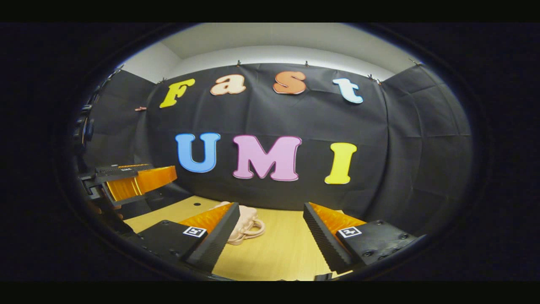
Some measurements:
Question: Q: distance between the spot at (217, 223) and the spot at (265, 75)? Give it in mm. Use a full sentence.
Answer: The distance from the spot at (217, 223) to the spot at (265, 75) is 848mm.

Question: ok so the spot at (217, 223) and the spot at (260, 204), which one is further away from the camera in this shot
Use a full sentence.
Answer: Of the two, the spot at (217, 223) and the spot at (260, 204), the farther is the spot at (260, 204).

Question: Determine the additional camera distance of the spot at (265, 75) over the spot at (211, 243). Give it in mm. Use a full sentence.
Answer: With the spot at (211, 243) set to zero depth, the spot at (265, 75) sits at 549mm.

Question: How far is the spot at (213, 103) from the spot at (211, 243)? Give it in mm. Use a full sentence.
Answer: The distance separating the spot at (213, 103) and the spot at (211, 243) is roughly 743mm.

Question: Say the depth of the spot at (299, 181). Give it in mm. Use a full sentence.
Answer: Measured from the camera, the spot at (299, 181) is 692mm away.

